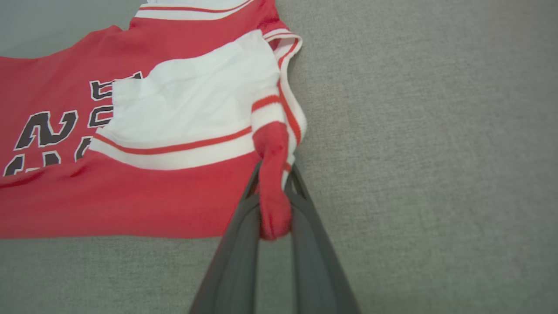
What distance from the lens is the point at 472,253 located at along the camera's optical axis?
110mm

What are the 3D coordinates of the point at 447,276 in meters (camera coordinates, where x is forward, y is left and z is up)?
(0.109, -0.090, -0.064)

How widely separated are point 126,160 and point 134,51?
116 mm

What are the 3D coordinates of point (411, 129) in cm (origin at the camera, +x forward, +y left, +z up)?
(13.7, -8.7, 1.7)

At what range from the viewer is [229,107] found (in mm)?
154

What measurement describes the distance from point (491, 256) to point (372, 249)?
0.205 feet

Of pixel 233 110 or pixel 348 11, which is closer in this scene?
pixel 233 110

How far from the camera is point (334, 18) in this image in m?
0.186

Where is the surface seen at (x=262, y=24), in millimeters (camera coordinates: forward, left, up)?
(182, 13, 112)

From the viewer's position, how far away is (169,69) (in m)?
0.176

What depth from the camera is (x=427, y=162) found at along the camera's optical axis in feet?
0.422

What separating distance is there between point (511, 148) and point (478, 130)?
21mm

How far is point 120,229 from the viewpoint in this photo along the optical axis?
0.145 metres

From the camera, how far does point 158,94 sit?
6.75 inches

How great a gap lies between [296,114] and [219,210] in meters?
0.079

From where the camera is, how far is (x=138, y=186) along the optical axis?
15.0cm

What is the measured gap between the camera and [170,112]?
162mm

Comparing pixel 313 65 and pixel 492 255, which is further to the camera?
pixel 313 65

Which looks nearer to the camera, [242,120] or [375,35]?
[242,120]

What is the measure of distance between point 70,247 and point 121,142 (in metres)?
0.087

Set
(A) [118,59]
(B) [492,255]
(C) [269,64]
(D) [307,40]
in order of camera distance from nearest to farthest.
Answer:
1. (B) [492,255]
2. (C) [269,64]
3. (D) [307,40]
4. (A) [118,59]

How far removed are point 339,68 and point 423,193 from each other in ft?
0.343

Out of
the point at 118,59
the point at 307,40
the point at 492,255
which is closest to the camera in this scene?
the point at 492,255
